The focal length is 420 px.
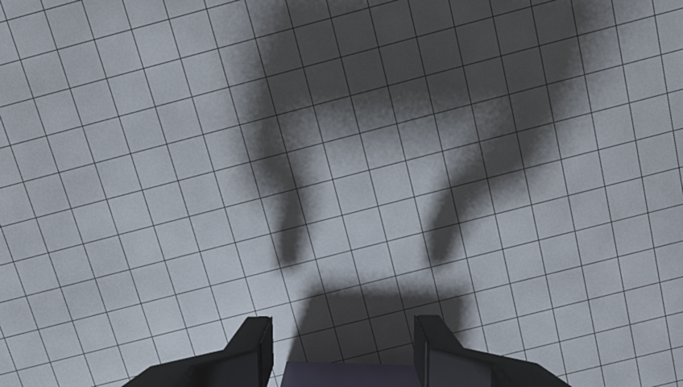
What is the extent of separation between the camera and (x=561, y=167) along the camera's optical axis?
18.5cm

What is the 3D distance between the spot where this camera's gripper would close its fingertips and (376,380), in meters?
0.034

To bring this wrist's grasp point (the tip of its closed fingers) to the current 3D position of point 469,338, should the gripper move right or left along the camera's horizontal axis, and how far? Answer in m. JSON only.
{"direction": "right", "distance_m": 0.059}

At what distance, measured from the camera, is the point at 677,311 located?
19.3 cm

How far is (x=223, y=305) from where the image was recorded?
0.192 m

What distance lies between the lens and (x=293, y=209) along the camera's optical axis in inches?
7.36

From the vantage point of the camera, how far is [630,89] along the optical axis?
18.1 centimetres

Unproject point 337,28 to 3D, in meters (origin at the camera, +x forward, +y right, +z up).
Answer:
(0.178, -0.002, 0.069)

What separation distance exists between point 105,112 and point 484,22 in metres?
0.166

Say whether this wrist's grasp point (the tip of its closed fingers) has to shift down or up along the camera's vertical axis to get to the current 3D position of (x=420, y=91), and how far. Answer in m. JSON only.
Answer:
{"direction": "up", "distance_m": 0.100}

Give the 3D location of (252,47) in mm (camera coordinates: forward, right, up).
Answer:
(178, -38, 62)

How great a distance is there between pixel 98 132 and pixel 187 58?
0.166ft

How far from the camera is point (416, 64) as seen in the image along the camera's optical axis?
17.9 centimetres

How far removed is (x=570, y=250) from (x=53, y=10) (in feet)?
0.807

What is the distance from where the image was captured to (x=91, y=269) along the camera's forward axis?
190 mm

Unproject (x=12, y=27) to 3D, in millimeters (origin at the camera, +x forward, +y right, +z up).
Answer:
(177, -138, 70)

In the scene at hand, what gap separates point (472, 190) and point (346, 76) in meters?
0.074

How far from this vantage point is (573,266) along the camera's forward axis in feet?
0.625

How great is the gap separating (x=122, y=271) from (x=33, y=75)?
92 mm

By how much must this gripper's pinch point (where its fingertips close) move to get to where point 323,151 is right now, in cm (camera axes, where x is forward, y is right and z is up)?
(2.1, -0.9, 7.5)

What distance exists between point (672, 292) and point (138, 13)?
0.265 metres

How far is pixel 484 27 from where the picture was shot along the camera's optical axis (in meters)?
0.178
